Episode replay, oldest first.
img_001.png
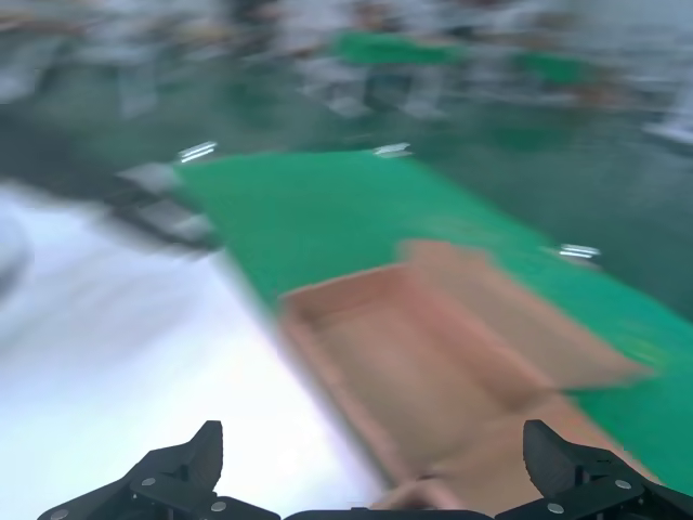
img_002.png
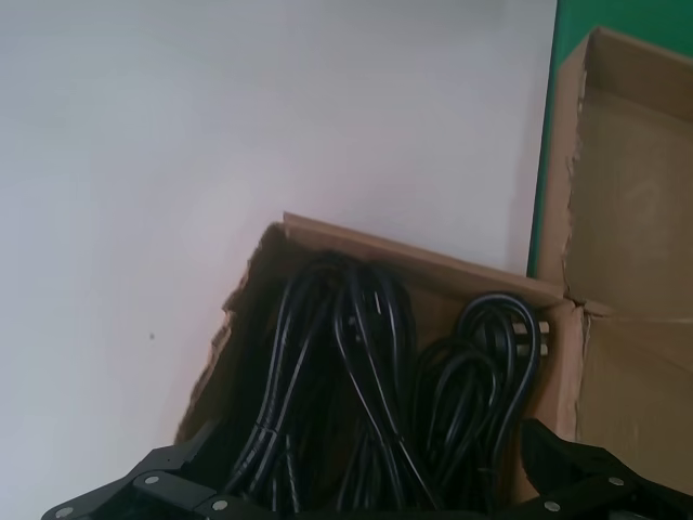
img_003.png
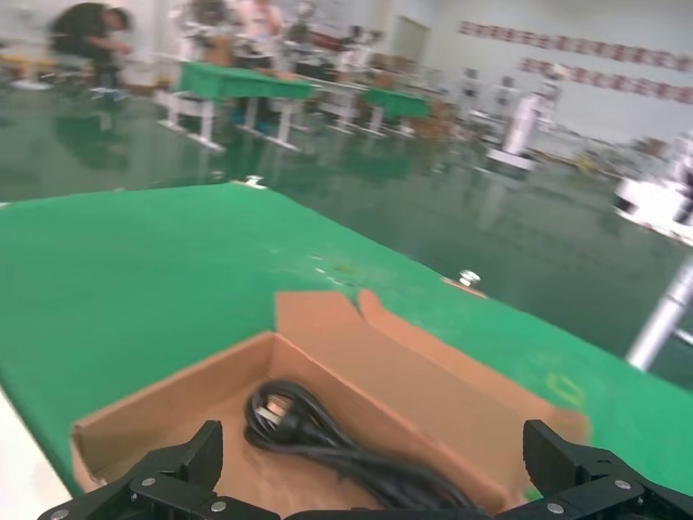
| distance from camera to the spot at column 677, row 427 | 0.48m. |
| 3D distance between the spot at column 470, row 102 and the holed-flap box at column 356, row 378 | 5.43m. |
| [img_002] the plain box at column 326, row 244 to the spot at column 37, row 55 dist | 0.26m. |
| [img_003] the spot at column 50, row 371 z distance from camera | 0.37m. |
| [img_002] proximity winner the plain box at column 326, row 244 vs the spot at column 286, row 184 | The plain box at column 326, row 244. |
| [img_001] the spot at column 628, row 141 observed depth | 4.37m. |
